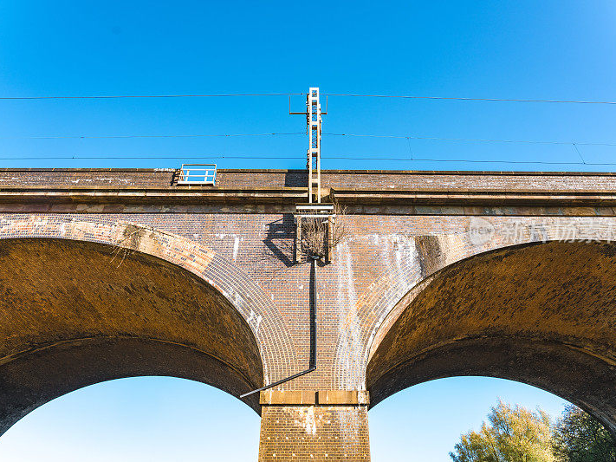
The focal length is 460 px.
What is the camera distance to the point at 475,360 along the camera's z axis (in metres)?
13.5

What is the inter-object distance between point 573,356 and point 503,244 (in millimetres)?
5990

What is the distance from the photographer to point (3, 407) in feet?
45.5

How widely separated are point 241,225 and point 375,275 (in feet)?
10.1

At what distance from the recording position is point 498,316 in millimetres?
11876

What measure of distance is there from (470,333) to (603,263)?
3631 millimetres

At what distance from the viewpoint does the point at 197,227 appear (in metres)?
10.1

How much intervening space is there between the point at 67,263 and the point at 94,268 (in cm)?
63

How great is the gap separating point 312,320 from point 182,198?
13.1 feet

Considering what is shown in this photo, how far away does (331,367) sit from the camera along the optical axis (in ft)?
27.8

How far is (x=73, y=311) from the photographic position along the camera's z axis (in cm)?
1164

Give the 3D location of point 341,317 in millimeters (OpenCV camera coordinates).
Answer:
(658, 1682, 8960)

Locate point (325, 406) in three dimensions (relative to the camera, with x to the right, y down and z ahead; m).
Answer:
(0.31, 3.08, 8.12)

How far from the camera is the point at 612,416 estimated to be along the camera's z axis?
13.8m

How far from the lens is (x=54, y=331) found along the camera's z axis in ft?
40.7

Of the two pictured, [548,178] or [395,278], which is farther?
[548,178]

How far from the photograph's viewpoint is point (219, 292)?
9253 millimetres

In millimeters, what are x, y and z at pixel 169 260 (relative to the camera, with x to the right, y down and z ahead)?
(-2840, 604, 9518)

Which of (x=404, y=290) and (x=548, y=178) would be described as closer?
(x=404, y=290)

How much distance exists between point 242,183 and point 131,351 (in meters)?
6.26
